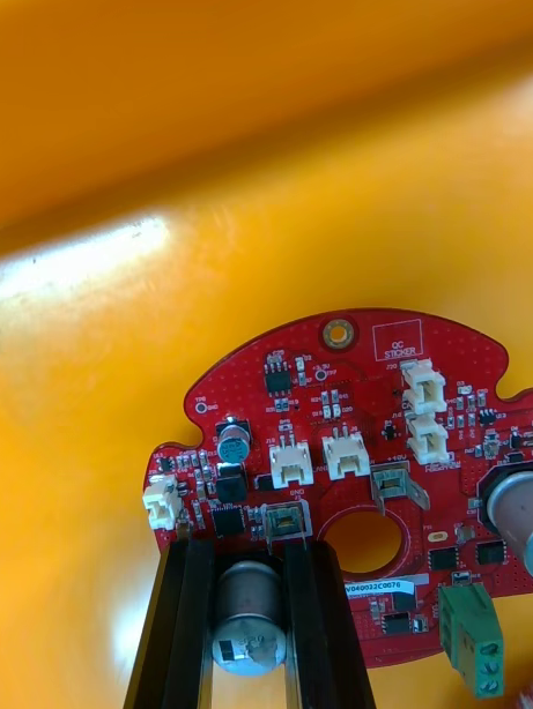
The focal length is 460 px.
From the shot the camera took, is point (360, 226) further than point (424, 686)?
No

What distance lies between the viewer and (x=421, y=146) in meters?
0.11

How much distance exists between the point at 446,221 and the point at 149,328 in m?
0.08

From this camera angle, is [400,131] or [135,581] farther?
[135,581]

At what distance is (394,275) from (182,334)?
5.5 cm

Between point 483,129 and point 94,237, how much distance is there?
0.10 meters

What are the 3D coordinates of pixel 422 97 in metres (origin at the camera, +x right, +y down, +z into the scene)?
(0.036, -0.059, 0.102)

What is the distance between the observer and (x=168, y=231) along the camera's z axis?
10.6 cm

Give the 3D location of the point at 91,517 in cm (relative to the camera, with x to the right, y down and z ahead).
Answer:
(-4.7, 4.4, 12.1)

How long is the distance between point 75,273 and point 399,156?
82 mm

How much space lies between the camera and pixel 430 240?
11.4 cm

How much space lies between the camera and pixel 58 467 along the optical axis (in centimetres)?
11.6

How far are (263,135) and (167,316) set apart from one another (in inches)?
1.89

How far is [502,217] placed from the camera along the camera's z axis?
0.11 meters

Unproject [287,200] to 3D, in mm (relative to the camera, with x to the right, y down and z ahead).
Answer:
(5, -37, 108)

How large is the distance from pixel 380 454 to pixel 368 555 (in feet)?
0.10

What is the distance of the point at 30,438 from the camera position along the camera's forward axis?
0.373 ft

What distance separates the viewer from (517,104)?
0.11 metres

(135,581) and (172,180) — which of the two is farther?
(135,581)

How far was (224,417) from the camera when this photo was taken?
0.10m

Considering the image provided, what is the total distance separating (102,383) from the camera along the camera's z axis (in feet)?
0.37
